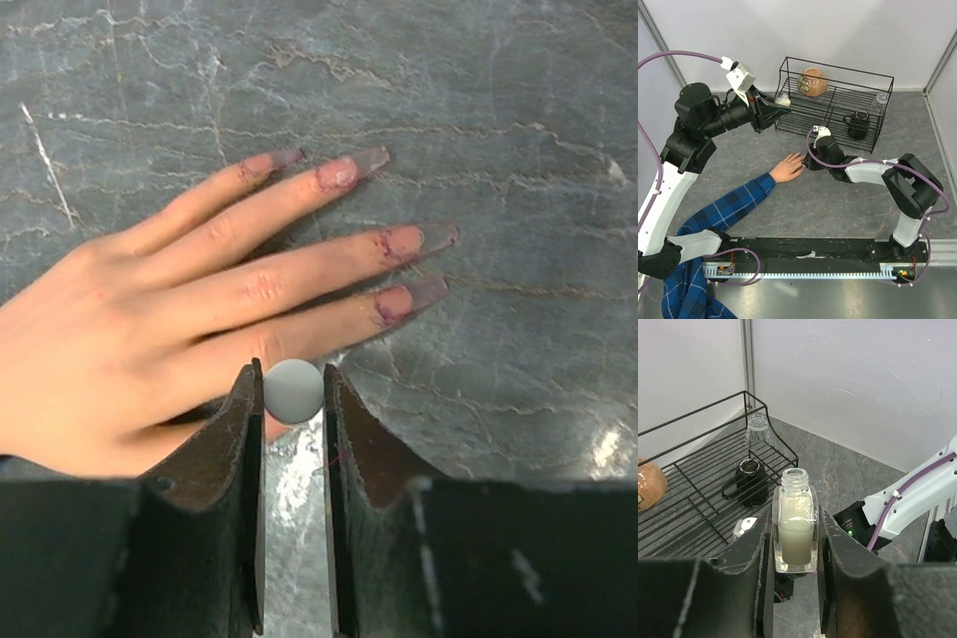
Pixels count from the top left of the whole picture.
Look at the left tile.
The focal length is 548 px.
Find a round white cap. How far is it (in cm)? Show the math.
Position in the image: (294, 389)
Opposite edges: (293, 359), (293, 425)
Size in pixels = 425 − 359 = 66 px
Actual size ≈ 1.6 cm
Depth = focal length × actual size / size in pixels = 548 × 1.6 / 66 = 13.3 cm
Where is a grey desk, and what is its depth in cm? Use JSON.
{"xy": [532, 94], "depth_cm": 16.2}
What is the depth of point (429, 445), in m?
0.17
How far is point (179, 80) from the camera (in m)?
0.21
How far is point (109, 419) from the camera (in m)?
0.18
